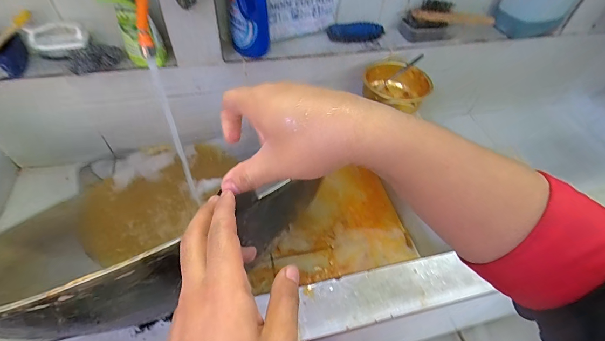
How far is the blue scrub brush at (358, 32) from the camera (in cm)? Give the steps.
Edges: (327, 35), (384, 30)
Physical size across the view: about 15.5 cm
Size in the image = sqrt((384 - 327)^2 + (35 - 30)^2) = 57 px
Focal length: about 310 px
Depth = focal length * physical size / size in the image = 310 * 15.5 / 57 = 84.3 cm
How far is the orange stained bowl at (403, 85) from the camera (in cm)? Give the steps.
Edges: (364, 70), (429, 94)
Physical size across the view: about 18.0 cm
Size in the image = sqrt((429 - 364)^2 + (94 - 70)^2) = 69 px
Depth = focal length * physical size / size in the image = 310 * 18.0 / 69 = 80.9 cm
